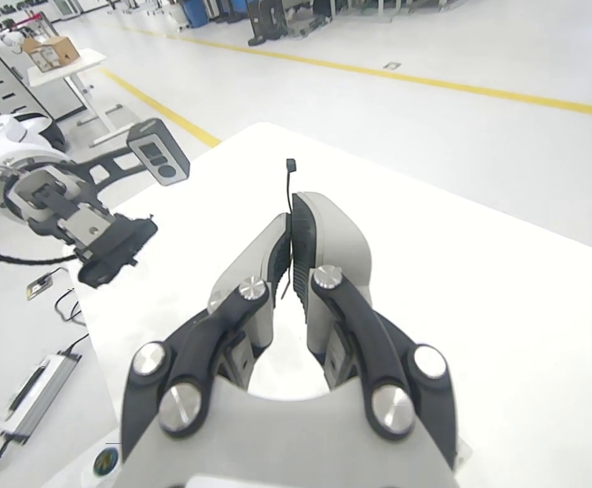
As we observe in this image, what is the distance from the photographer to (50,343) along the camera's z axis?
1294 millimetres

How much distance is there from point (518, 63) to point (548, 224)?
4.998ft

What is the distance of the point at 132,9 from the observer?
487.4 cm

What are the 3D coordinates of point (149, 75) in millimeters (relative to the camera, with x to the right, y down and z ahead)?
(-1900, -2191, 3344)

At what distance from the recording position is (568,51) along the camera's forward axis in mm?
1883

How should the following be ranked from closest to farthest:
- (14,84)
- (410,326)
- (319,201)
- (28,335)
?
(319,201), (410,326), (28,335), (14,84)

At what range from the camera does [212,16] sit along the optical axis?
13.638 ft

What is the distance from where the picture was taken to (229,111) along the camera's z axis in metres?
2.347

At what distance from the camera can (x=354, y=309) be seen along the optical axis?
8.0cm

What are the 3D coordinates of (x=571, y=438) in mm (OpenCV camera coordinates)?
(262, 181, 298)

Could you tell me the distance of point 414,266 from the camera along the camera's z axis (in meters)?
0.431

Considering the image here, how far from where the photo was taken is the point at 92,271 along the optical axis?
206 millimetres

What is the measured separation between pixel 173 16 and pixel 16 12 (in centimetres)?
280.4

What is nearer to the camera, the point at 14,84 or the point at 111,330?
the point at 111,330

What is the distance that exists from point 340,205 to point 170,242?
34.5 centimetres

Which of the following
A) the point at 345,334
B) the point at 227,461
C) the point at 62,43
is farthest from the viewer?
the point at 62,43

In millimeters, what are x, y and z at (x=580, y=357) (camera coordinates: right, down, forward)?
(310, 119, 331)

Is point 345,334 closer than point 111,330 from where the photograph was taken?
Yes

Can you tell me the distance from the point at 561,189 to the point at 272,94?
6.977ft

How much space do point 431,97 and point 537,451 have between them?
85.06 inches

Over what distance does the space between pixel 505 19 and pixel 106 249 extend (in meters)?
3.630

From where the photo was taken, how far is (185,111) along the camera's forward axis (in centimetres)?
253.2
